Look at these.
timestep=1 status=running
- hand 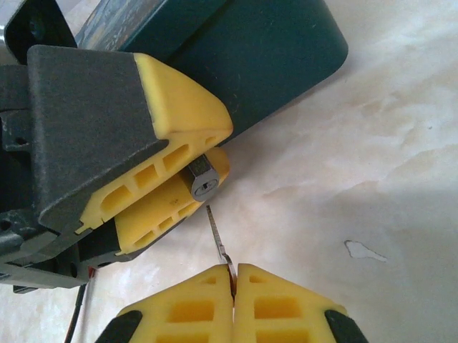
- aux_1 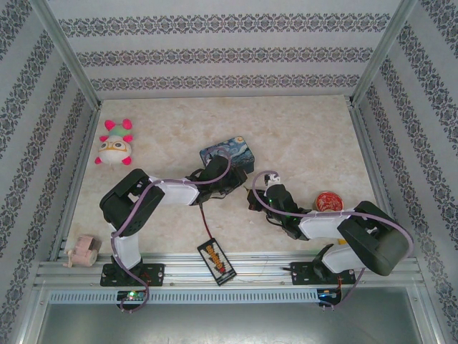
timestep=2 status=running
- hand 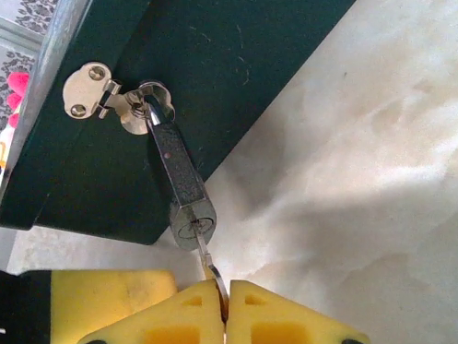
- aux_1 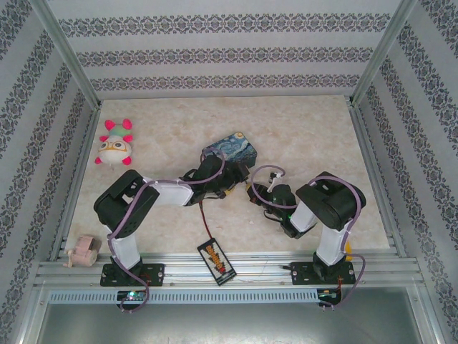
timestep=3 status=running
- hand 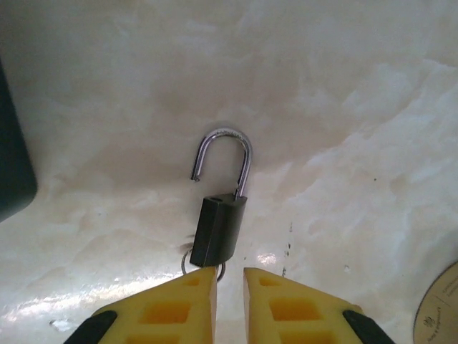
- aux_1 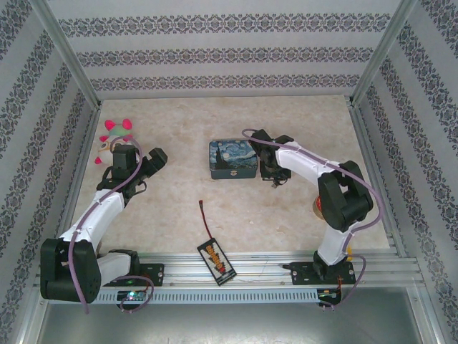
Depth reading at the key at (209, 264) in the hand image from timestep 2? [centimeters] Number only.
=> 9.8
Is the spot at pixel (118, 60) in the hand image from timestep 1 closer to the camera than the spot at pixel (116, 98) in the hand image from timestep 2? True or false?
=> True.
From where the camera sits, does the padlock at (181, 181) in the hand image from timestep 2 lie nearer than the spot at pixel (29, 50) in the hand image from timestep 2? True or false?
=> True.
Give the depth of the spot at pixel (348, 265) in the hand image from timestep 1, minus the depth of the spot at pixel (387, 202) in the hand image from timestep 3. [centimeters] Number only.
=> -4.4
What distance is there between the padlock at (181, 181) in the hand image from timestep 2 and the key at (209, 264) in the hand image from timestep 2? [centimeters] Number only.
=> 2.4
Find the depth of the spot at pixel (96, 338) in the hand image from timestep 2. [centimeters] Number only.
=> 6.5
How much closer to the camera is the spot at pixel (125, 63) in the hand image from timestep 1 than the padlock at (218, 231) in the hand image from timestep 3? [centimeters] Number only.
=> 3.7
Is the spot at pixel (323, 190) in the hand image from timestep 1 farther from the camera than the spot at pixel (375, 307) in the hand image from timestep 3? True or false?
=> False.
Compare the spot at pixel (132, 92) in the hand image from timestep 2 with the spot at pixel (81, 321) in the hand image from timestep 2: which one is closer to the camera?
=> spot at pixel (132, 92) in the hand image from timestep 2
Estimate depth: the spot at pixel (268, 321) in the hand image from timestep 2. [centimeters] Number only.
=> 7.2
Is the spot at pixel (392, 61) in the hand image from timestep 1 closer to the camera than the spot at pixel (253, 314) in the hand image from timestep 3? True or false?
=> False.
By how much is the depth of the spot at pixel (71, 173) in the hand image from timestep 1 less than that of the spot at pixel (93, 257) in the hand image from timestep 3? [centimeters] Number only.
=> 6.1
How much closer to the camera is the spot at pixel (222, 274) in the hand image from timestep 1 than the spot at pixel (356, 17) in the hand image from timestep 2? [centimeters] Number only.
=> 3.7
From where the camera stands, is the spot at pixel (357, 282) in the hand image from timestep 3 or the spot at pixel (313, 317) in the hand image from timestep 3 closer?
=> spot at pixel (313, 317) in the hand image from timestep 3
